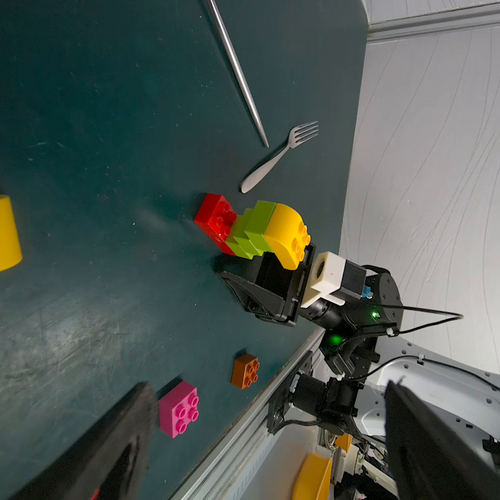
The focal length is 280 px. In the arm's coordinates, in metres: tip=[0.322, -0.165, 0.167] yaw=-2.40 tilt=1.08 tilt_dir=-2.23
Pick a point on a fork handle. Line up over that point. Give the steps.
Fork handle: at (261, 172)
Where the gripper would land: (40, 291)
Error right in the image ≈ 0.247 m
Error up in the image ≈ 0.045 m
Image right, in the arm's axes = (cos(yaw), sin(yaw)) = (cos(-2.40), sin(-2.40)) = (-0.737, -0.675)
Image up, in the arm's axes = (-sin(yaw), cos(yaw)) = (0.675, -0.737)
Move = error right * image right + error up * image up = 0.247 * (-0.737, -0.675) + 0.045 * (0.675, -0.737) = (-0.152, -0.200) m
Target = tip + move = (0.322, -0.165) + (-0.152, -0.200) = (0.170, -0.365) m
Distance to move = sqrt((-0.152)^2 + (-0.200)^2) = 0.251 m
Lined up already (within 0.02 m)? 0.251 >= 0.02, so no
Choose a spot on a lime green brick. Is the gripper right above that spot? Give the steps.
Lime green brick: at (256, 226)
Where the gripper would land: (40, 291)
Error right in the image ≈ 0.132 m
Error up in the image ≈ 0.014 m
Image right, in the arm's axes = (cos(yaw), sin(yaw)) = (cos(-2.40), sin(-2.40)) = (-0.737, -0.675)
Image up, in the arm's axes = (-sin(yaw), cos(yaw)) = (0.675, -0.737)
Move = error right * image right + error up * image up = 0.132 * (-0.737, -0.675) + 0.014 * (0.675, -0.737) = (-0.088, -0.099) m
Target = tip + move = (0.322, -0.165) + (-0.088, -0.099) = (0.234, -0.264) m
Distance to move = sqrt((-0.088)^2 + (-0.099)^2) = 0.132 m
Lined up (within 0.02 m)? 0.132 >= 0.02, so no
